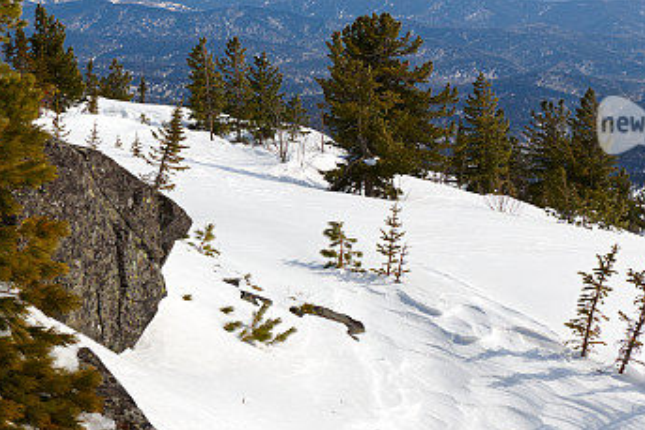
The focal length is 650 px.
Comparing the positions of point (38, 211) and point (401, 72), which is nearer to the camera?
point (38, 211)

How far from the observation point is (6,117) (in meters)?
6.62

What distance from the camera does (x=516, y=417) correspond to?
43.7ft

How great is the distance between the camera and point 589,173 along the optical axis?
57336 millimetres

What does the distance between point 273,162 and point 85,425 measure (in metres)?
37.9

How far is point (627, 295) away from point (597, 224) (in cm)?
1705

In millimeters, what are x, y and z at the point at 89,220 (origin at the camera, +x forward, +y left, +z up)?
(9805, 3596, -50)

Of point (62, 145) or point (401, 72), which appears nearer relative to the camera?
point (62, 145)

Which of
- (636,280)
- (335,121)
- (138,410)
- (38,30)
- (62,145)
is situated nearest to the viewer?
(138,410)

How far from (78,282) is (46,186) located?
1.44 m

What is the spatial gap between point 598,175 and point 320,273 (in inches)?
1742

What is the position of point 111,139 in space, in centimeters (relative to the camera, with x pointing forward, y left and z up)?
(4049, 1359, 493)

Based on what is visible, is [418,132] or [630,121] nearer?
[418,132]

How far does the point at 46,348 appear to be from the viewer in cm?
670

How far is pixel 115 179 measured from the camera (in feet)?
36.1

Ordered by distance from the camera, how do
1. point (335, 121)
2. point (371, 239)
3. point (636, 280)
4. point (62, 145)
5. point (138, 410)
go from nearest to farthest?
point (138, 410) < point (62, 145) < point (636, 280) < point (371, 239) < point (335, 121)

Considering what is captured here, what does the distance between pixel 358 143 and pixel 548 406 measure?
80.6 ft

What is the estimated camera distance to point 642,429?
12.8 meters

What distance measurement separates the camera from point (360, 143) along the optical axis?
3686 centimetres

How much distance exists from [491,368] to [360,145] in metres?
23.1

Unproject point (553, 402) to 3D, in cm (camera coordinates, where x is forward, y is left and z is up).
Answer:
(1385, -440, -351)

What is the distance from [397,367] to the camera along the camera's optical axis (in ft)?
48.5

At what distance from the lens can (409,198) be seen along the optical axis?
36504mm
